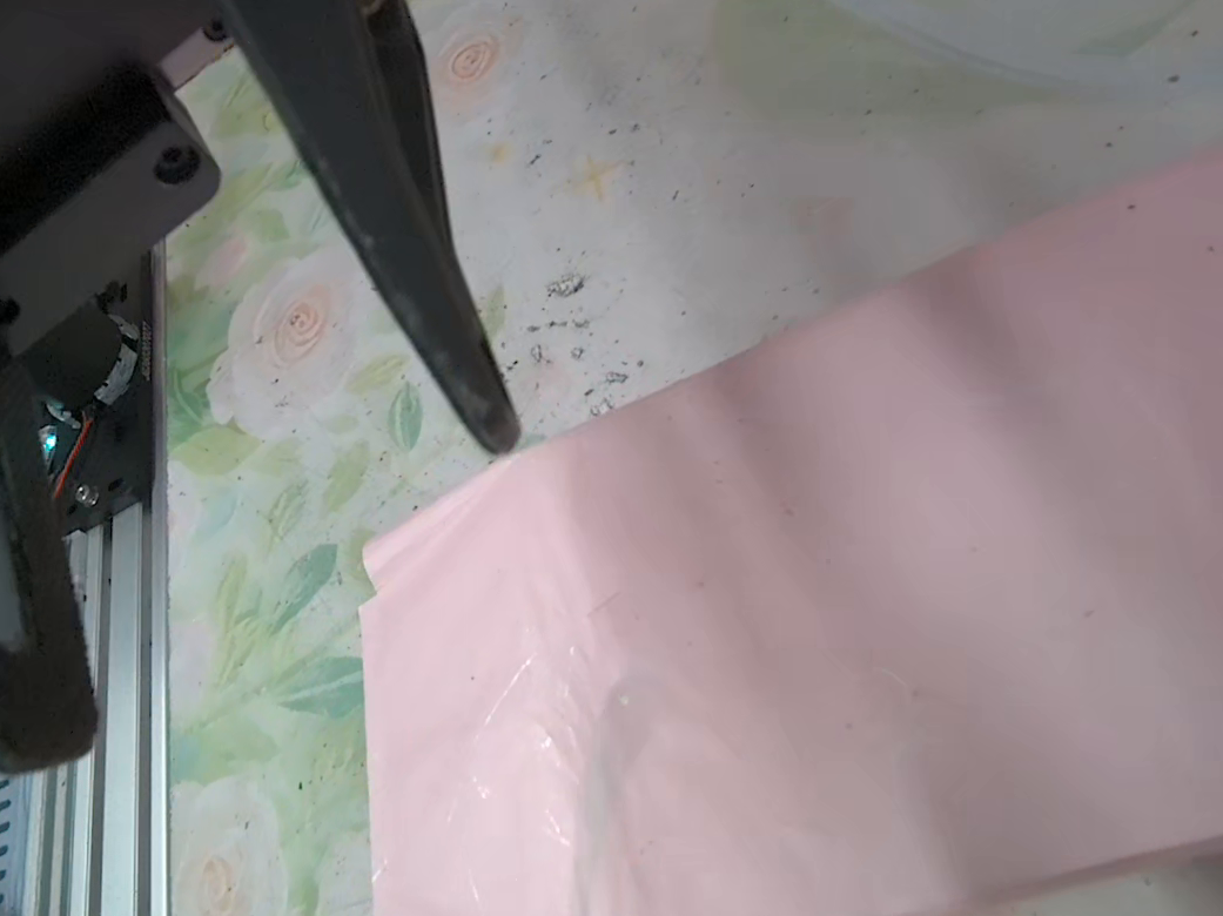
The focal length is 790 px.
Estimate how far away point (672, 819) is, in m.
0.183
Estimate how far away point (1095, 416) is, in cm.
17.6
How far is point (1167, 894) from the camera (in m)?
0.202
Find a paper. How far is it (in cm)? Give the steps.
Pixel: (1146, 539)
Edges: (849, 305), (1072, 876)
Size in the image = √((1072 − 849)² + (876 − 305)²) = 613 px
True size ≈ 13.3 cm
Distance = focal length × true size ÷ size in the image = 790 × 13.3 ÷ 613 = 17.1 cm
